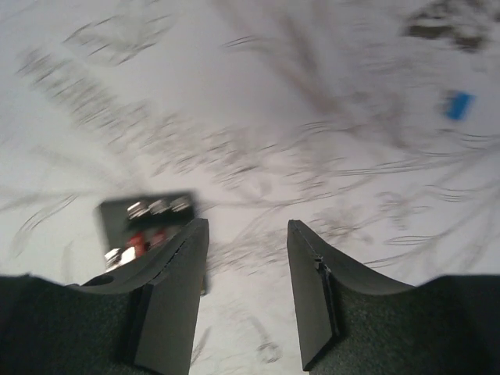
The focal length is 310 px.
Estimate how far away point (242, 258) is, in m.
0.243
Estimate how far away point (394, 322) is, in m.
0.048
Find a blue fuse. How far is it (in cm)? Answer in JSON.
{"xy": [458, 101], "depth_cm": 22.3}
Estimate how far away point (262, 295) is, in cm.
25.5
